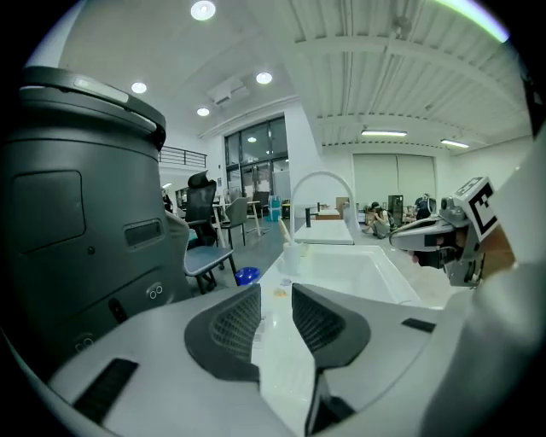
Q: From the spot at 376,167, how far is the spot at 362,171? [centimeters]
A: Around 55.6cm
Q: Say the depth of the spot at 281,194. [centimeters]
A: Around 507.0cm
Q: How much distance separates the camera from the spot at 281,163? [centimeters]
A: Around 488.8cm
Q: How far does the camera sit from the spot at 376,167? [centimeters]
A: Around 355.6cm
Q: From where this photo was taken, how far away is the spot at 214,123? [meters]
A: Around 5.004m
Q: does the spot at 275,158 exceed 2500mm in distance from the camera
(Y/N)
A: Y
